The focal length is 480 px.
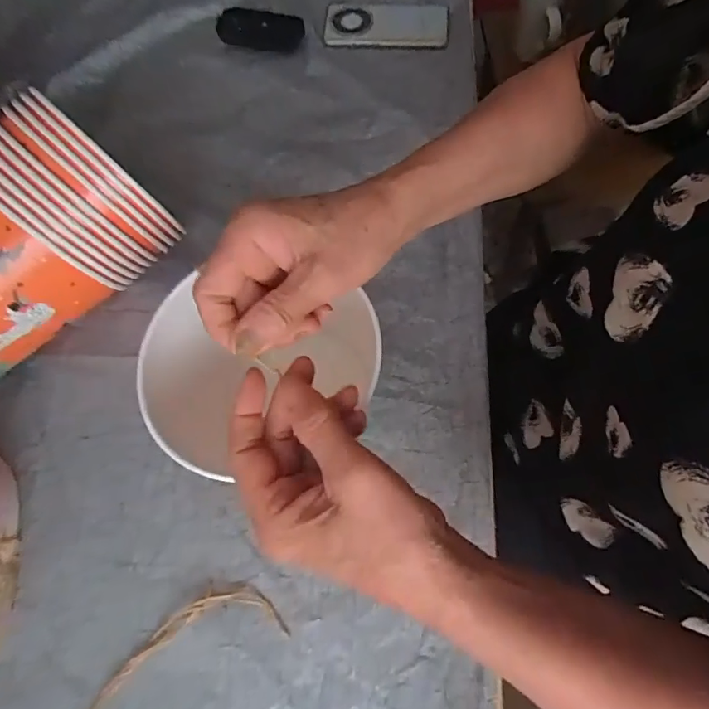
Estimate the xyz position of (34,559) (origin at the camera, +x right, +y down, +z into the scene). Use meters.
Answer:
(-0.258, 0.163, 0.444)

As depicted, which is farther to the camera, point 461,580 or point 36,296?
point 36,296

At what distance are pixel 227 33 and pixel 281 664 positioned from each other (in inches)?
26.53

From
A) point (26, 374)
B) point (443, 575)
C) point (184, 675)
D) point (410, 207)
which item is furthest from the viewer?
point (26, 374)

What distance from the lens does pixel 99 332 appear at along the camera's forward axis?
0.499 m

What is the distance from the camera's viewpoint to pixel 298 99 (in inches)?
21.99

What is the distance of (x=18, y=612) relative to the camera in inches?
17.17

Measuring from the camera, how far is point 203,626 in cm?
41.4

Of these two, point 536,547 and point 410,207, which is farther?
point 536,547

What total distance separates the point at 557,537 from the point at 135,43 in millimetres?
737

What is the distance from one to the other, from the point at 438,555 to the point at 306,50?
59.9 cm

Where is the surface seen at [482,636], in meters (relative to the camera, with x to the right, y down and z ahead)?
(0.063, 0.132, 0.237)

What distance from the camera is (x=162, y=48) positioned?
594 millimetres

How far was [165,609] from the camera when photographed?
421mm

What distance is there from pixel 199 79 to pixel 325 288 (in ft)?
1.589

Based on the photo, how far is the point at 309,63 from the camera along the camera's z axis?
1.857 ft

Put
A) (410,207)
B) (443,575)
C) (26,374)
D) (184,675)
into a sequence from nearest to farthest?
(443,575), (410,207), (184,675), (26,374)

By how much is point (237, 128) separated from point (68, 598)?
48.8 centimetres

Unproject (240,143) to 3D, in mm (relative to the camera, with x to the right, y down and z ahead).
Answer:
(-130, -248, 552)

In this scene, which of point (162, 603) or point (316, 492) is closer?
point (316, 492)

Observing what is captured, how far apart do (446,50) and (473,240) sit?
11.29 inches

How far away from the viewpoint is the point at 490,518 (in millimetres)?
405

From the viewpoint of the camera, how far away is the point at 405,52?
1.888ft
